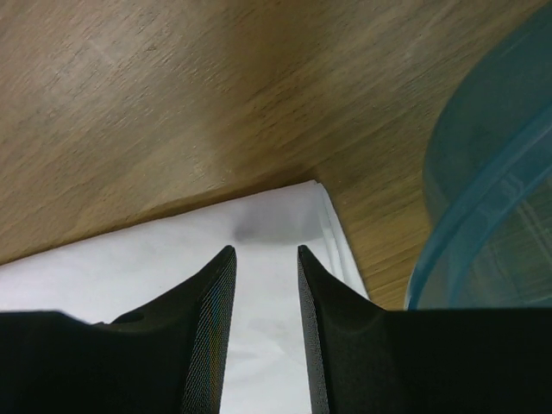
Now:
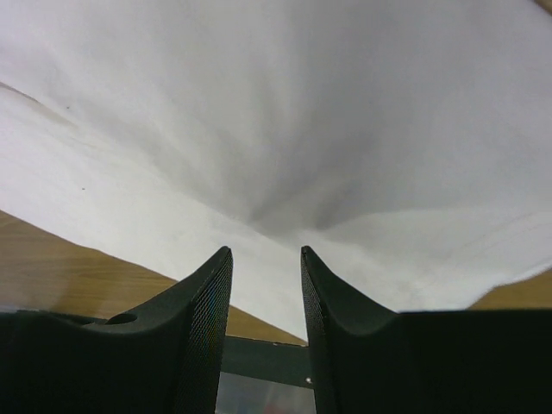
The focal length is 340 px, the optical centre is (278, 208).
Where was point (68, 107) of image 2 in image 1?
hidden
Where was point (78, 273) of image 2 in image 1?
out of view
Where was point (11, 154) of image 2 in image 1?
out of view
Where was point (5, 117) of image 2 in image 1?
out of view
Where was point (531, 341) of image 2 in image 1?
on the gripper
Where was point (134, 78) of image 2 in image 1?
hidden
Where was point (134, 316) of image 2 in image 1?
on the gripper
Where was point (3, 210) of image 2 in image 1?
out of view
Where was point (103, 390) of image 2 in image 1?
on the gripper
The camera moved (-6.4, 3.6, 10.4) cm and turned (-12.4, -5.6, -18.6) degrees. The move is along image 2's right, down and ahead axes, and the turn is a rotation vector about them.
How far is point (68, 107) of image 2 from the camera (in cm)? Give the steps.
Match in image 1: hidden, so can't triangulate
Depth by eye ≈ 15.3 cm
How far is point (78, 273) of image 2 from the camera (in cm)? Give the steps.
Match in image 1: out of view, so can't triangulate
Depth by eye ≈ 33.2 cm
